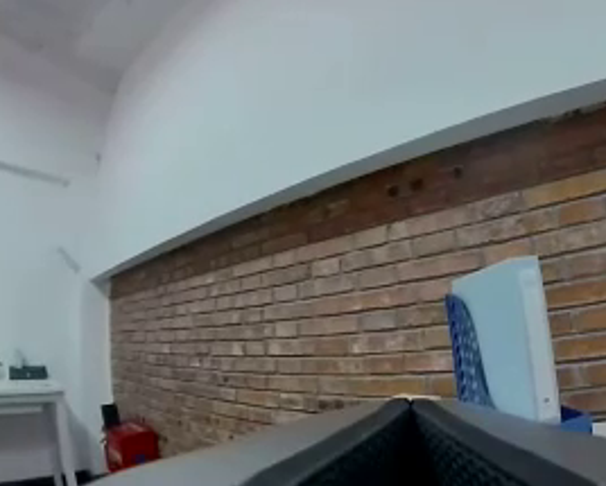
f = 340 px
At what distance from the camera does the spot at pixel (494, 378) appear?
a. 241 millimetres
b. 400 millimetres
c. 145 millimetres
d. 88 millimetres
b
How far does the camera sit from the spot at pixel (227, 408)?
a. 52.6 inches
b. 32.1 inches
a
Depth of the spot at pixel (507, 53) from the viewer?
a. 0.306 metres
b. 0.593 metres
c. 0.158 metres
b
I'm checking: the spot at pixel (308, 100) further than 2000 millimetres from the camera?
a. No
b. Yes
a
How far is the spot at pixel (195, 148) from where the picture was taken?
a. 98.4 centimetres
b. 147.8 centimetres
b
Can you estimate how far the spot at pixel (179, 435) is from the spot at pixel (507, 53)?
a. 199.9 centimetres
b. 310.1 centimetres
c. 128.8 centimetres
a
